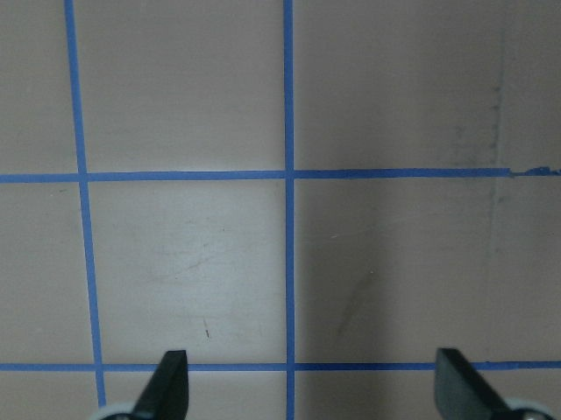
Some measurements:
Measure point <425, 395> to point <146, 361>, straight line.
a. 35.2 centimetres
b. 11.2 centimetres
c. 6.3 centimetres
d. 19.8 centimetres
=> a
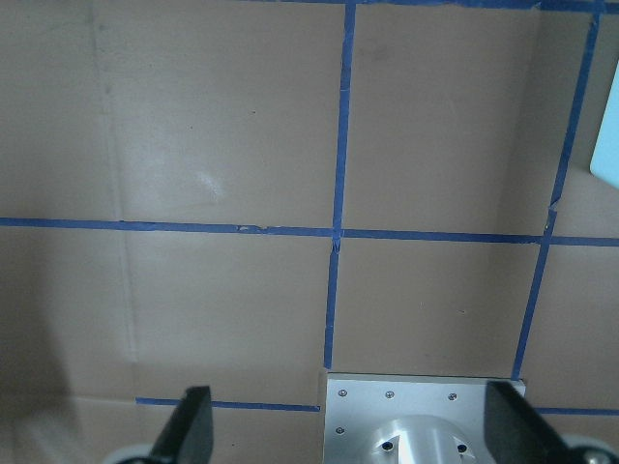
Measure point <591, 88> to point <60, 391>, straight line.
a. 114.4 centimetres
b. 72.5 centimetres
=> b
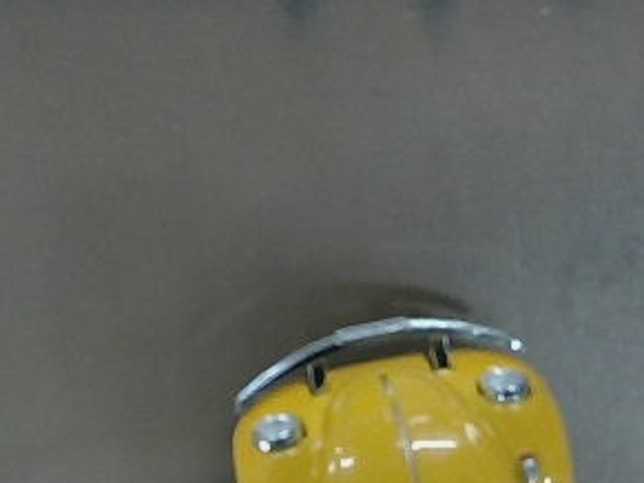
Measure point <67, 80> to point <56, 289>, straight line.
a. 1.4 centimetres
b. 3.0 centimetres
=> b
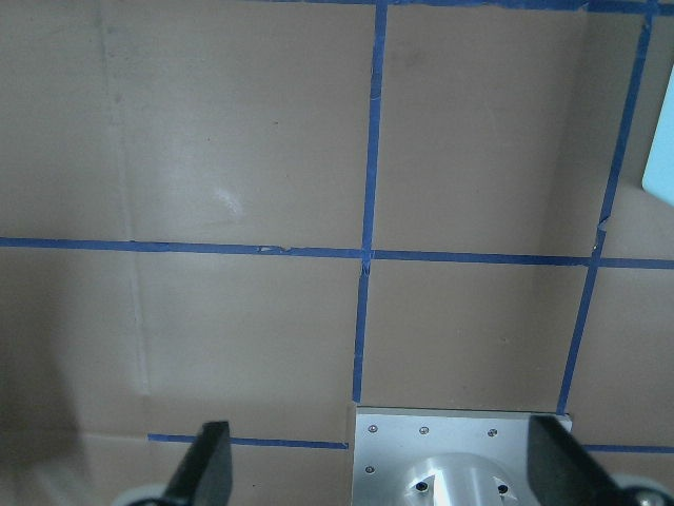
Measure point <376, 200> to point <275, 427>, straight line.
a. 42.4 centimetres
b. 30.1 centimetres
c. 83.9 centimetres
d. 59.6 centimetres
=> b
